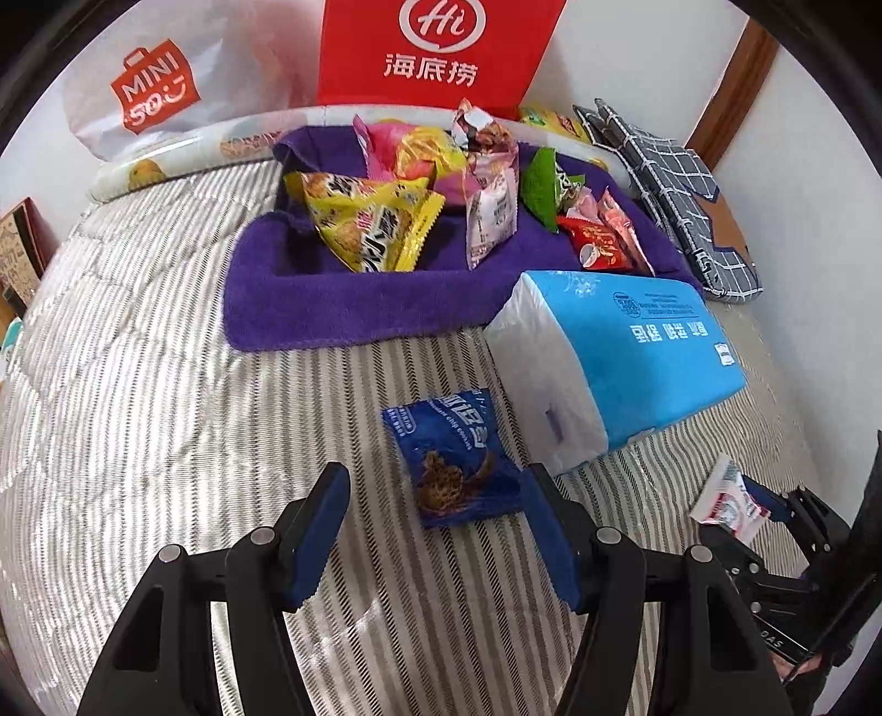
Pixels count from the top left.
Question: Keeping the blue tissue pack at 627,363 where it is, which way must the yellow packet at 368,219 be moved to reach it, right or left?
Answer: Right

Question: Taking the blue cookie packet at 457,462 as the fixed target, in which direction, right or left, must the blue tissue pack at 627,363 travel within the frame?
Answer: Left

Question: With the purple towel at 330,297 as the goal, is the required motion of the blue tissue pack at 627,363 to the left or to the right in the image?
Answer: Left

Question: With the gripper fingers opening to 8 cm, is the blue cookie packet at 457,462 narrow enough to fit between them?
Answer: Yes

